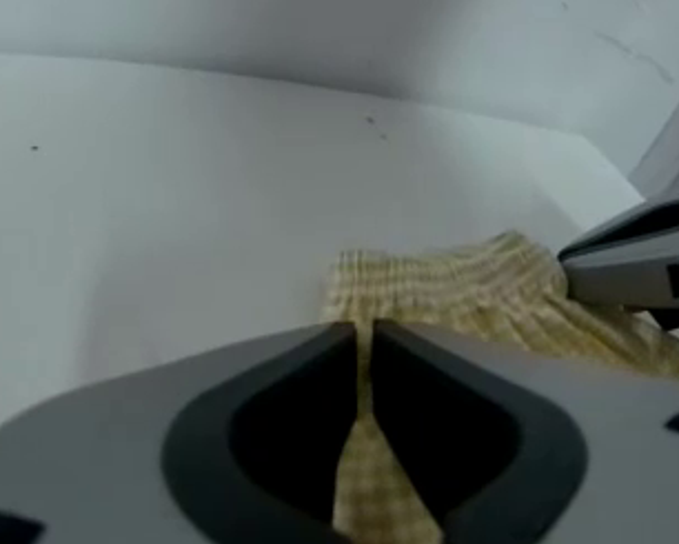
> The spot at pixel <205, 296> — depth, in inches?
6.3 inches
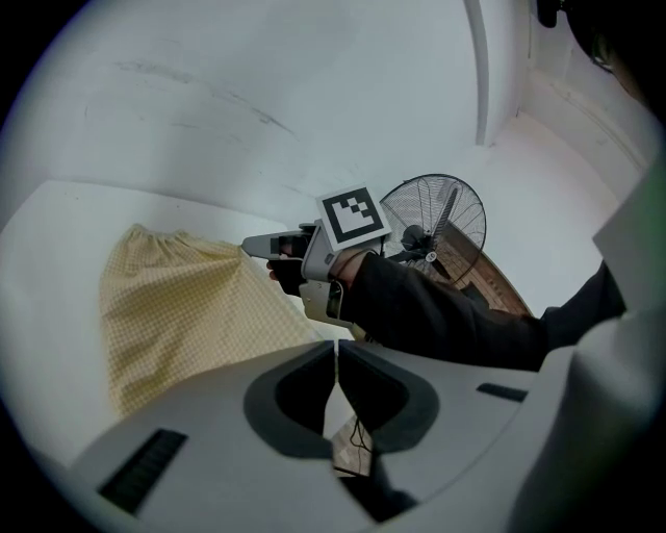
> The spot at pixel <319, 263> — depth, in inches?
6.3 inches
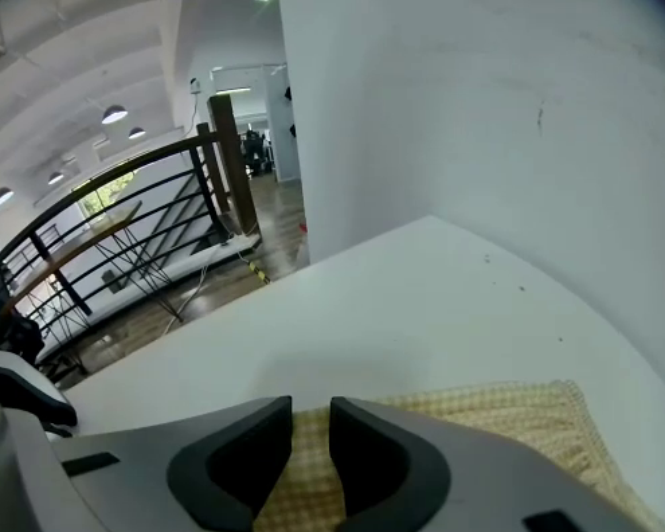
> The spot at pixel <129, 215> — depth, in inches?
36.4 inches
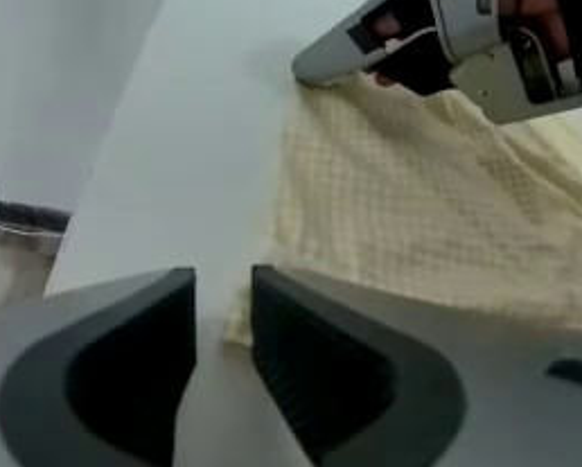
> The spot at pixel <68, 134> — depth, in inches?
22.8 inches
